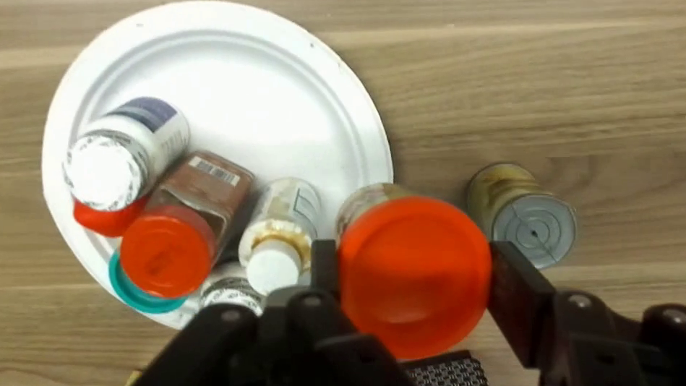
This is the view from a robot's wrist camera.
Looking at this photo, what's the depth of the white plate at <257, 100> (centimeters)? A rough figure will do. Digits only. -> 33
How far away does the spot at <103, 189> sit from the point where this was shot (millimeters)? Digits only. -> 257
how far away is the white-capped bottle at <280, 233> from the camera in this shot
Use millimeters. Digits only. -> 274
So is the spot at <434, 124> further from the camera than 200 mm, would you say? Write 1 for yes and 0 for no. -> 1
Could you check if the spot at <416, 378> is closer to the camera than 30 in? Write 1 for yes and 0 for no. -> 1
